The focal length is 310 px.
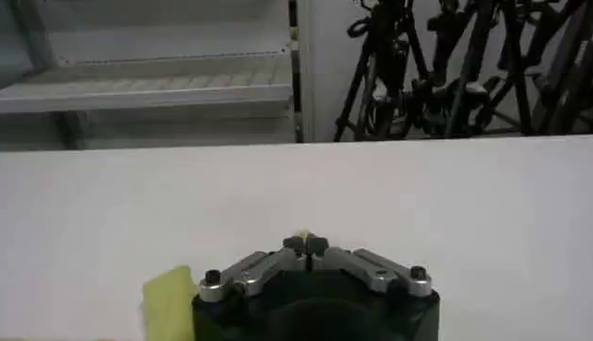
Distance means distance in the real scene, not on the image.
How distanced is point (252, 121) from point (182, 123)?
26.7cm

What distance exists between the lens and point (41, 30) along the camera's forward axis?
3.523 ft

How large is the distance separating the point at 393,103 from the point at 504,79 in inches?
20.10

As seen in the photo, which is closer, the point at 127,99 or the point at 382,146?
the point at 382,146

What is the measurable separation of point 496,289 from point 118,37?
4.184 feet

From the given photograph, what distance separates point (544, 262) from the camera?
193mm

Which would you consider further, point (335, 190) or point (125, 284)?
point (335, 190)

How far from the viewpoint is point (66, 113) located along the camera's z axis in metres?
1.19

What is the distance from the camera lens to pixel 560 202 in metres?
0.24

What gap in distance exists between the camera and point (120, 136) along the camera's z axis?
122.2 cm

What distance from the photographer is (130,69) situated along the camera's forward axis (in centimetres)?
101.7

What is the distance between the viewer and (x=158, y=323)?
174 millimetres

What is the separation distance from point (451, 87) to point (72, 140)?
1.37m

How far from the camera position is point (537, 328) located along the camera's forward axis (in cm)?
15.8

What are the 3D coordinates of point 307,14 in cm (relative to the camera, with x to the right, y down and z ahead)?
(4.0, -54.3, 109.7)

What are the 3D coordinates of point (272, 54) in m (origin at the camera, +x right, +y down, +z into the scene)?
(-0.079, -0.392, 1.060)

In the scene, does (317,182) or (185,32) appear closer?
(317,182)

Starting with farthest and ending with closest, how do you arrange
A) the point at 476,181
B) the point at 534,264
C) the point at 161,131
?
the point at 161,131, the point at 476,181, the point at 534,264

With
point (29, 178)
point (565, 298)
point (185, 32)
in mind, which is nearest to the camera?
point (565, 298)

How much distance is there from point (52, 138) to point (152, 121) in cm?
39.3

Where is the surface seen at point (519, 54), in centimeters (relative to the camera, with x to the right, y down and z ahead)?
(64.4, -33.5, 89.4)

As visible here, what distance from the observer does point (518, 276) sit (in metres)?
0.19

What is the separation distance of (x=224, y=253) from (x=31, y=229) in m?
0.17
